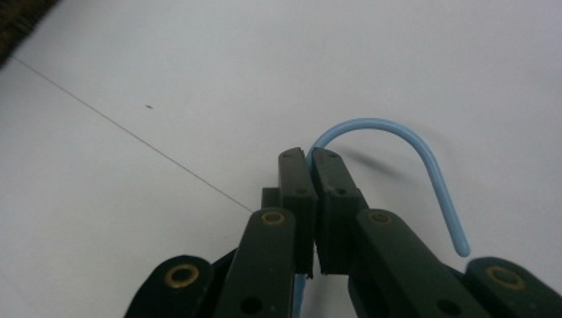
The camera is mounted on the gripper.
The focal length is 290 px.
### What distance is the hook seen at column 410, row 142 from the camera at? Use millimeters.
127 millimeters

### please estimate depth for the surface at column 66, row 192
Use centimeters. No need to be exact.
15 centimeters

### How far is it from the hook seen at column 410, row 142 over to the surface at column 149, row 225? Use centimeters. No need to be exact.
13 centimeters

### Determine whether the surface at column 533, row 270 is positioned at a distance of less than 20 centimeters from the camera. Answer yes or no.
Yes

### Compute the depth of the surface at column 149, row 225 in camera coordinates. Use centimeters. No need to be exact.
14 centimeters

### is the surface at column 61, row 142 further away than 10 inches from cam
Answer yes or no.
No

